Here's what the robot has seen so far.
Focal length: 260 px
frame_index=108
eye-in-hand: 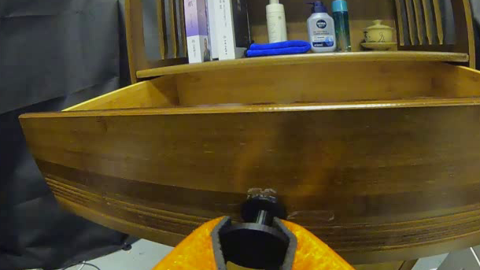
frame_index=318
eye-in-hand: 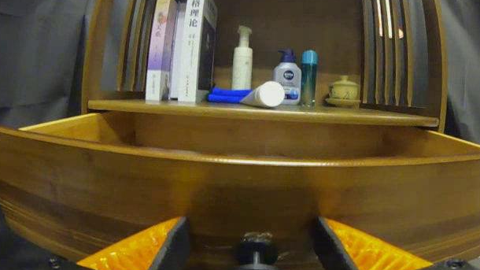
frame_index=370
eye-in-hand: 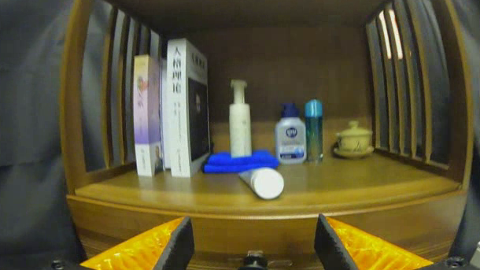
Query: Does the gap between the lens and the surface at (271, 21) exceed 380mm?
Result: Yes
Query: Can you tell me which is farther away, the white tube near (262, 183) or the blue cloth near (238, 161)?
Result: blue cloth
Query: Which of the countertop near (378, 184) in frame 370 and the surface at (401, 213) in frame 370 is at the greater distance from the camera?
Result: countertop near (378, 184) in frame 370
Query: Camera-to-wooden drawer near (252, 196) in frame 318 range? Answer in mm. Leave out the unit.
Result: 143
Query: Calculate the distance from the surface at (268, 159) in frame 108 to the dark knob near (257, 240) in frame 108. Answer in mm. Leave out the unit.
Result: 52
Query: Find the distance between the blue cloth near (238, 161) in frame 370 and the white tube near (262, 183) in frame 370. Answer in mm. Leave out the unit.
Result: 162
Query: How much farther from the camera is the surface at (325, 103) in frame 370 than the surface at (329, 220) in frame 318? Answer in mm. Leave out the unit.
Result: 441
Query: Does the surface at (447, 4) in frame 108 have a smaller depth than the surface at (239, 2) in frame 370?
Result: Yes
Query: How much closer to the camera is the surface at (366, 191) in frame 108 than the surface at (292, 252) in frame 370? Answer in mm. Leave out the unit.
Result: 118
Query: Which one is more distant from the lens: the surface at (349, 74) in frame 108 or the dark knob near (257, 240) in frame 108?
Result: surface at (349, 74) in frame 108
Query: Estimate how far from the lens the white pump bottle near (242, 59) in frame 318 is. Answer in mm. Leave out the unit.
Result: 540
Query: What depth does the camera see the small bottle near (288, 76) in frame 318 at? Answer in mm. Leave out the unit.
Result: 532
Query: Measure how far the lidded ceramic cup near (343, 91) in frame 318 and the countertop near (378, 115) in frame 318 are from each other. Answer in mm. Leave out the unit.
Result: 240
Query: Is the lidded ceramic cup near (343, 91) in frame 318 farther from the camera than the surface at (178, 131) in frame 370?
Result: Yes
